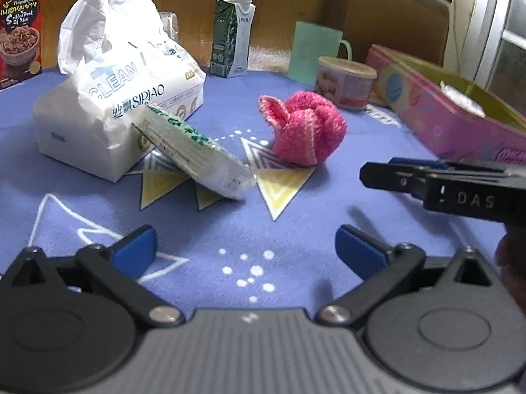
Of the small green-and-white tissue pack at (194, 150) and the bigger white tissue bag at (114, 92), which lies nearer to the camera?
That's the small green-and-white tissue pack.
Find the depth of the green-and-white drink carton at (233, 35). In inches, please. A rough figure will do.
It's about 15 in away.
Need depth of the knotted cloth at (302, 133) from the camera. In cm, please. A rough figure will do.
I'd estimate 21 cm.
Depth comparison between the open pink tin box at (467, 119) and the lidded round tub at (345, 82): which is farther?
The lidded round tub is the more distant one.
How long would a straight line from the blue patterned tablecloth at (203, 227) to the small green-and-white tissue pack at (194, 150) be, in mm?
Roughly 46 mm.
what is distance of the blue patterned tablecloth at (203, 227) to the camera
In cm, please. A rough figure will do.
Estimated at 16 cm.
